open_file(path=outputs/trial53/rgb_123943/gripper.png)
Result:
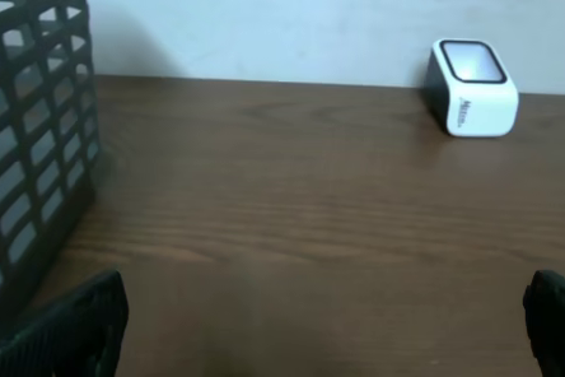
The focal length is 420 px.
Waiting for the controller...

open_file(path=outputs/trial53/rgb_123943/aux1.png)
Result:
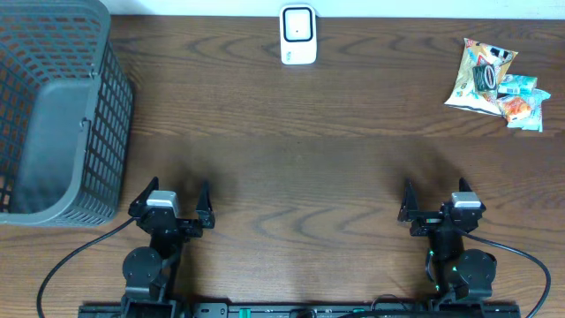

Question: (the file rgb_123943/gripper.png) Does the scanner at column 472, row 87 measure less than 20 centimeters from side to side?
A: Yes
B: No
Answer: A: Yes

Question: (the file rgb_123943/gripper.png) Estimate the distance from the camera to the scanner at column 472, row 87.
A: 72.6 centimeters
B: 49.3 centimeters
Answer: B: 49.3 centimeters

